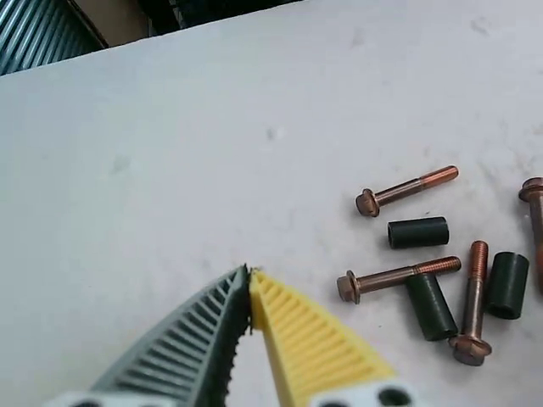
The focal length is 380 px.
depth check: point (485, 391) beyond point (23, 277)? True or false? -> false
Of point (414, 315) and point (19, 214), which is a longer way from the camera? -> point (19, 214)
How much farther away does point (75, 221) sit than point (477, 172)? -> ~2.8 in
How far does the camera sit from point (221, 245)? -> ~11.8 in
